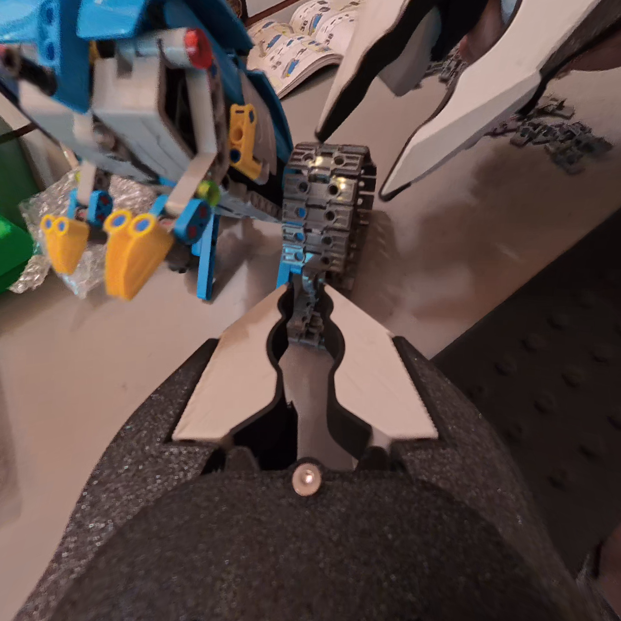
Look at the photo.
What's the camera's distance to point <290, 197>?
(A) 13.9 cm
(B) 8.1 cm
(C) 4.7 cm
A
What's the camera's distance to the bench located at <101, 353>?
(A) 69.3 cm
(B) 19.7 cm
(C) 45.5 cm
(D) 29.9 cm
B
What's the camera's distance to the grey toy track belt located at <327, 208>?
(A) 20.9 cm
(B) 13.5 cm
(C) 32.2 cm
B
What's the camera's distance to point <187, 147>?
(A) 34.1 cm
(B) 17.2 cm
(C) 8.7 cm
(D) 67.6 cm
C
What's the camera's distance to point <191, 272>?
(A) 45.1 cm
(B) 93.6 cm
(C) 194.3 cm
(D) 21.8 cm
D
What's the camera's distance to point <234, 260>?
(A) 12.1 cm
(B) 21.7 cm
B
